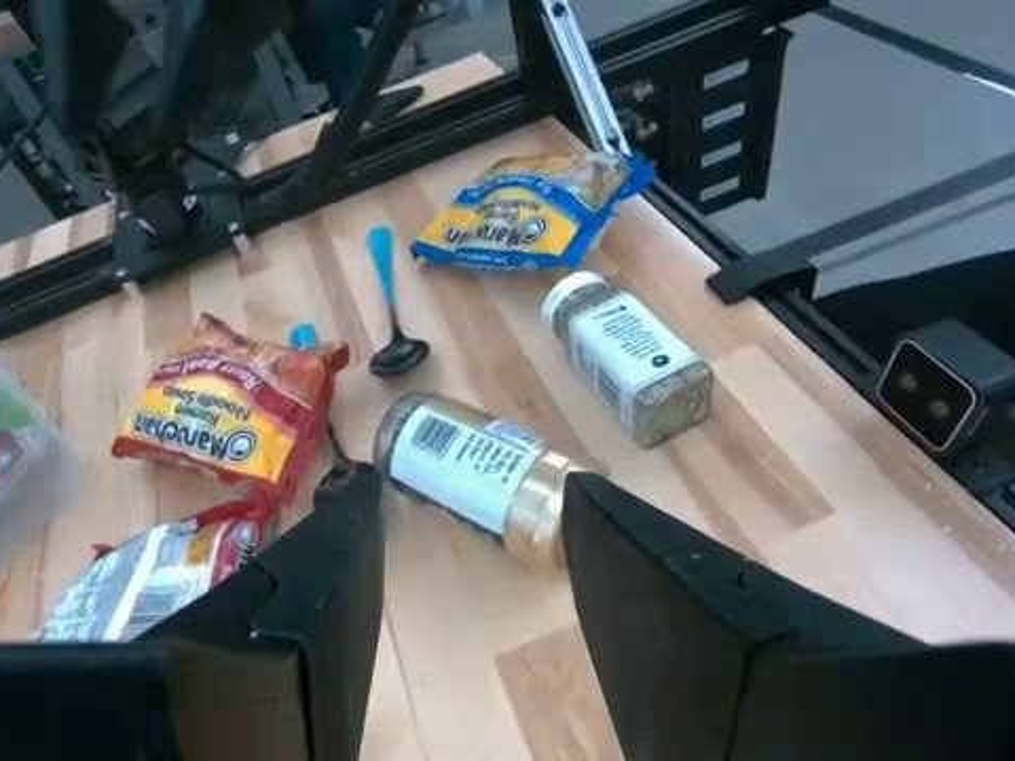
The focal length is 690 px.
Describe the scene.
A wooden work surface holds Maruchan ramen packets, two seasoning containers lying down and dark spoons with blue handles. Black gripper fingers reach in from the bottom, and a black metal frame runs along the table's edges.
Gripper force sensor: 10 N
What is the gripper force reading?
10 N
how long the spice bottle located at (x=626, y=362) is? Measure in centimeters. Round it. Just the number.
11
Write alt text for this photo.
A black robot gripper reaches over a wooden table scattered with noodle packets, seasoning containers and spoons.
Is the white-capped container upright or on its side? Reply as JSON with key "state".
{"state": "on its side"}
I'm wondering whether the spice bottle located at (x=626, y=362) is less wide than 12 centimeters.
yes
